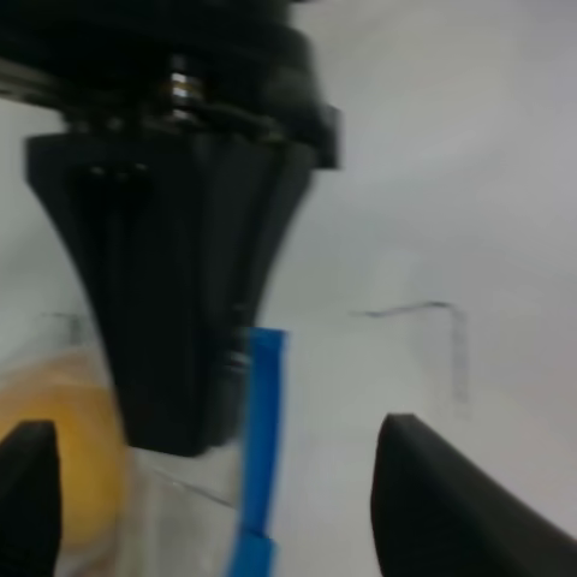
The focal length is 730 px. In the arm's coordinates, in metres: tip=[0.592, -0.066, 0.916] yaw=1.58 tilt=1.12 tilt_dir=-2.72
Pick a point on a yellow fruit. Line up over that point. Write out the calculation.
Yellow fruit: at (88, 454)
Going straight down, the gripper lands: below the image
Error right in the image ≈ -0.118 m
Error up in the image ≈ 0.051 m
Image right, in the arm's axes = (cos(yaw), sin(yaw)) = (cos(1.58), sin(1.58)) = (-0.009, 1.000)
Image up, in the arm's axes = (-sin(yaw), cos(yaw)) = (-1.000, -0.009)
Move = error right × image right + error up × image up = -0.118 × (-0.009, 1.000) + 0.051 × (-1.000, -0.009) = (-0.050, -0.118) m
Target = tip + move = (0.592, -0.066) + (-0.050, -0.118) = (0.542, -0.184) m
Length of the move = √((-0.050)² + (-0.118)²) = 0.128 m
Lined up to begin with (within 0.02 m)? 0.128 ≥ 0.02, so no
